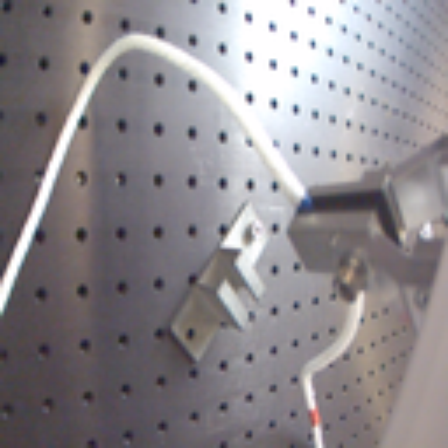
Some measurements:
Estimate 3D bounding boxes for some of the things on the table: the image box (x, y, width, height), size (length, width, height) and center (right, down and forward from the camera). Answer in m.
1. metal bracket: [172, 203, 98, 157], [0.089, 0.031, 0.029], [0.005, 0.029, 0.244] m

